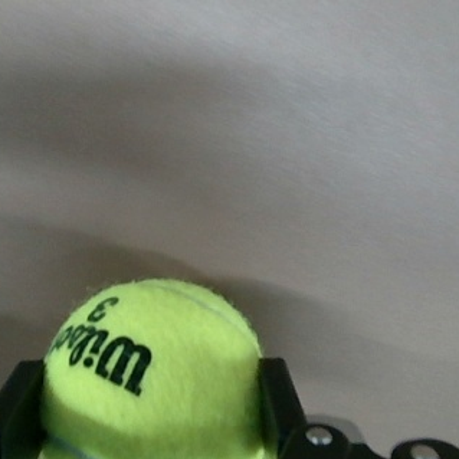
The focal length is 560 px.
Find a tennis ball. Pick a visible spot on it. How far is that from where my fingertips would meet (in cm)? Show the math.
Where the fingertips would meet: at (152, 389), depth ≈ 16.4 cm
Tennis ball: at (151, 446), depth ≈ 12.6 cm
Forward = object depth - fingertip depth = 12.6 - 16.4 = -3.8 cm
Right of the fingertips ≈ 0.2 cm
Down from the fingertips ≈ -0.1 cm
Distance = √(forward² + right² + down²) = √((-3.8)² + 0.2² + (-0.1)²) = 3.8 cm
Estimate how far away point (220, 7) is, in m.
0.173
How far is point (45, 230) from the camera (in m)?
0.183
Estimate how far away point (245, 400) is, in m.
0.135
